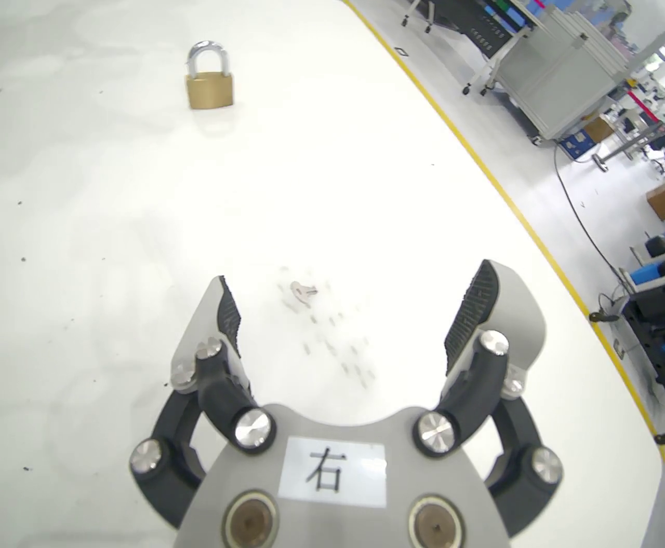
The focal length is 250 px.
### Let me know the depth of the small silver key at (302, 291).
0.205 m

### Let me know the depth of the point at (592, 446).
0.249 m

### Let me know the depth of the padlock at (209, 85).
0.232 m

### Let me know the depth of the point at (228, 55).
0.291 m

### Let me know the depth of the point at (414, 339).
0.224 m

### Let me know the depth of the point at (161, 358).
0.157 m

